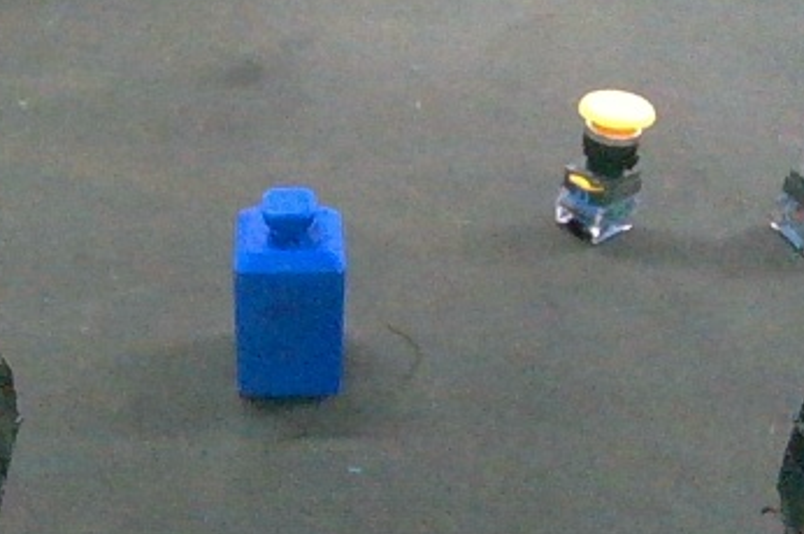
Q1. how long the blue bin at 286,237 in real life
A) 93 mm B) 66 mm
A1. A) 93 mm

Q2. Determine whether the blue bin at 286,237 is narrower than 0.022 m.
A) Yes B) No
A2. B) No

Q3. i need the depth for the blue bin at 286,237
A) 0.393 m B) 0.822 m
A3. A) 0.393 m

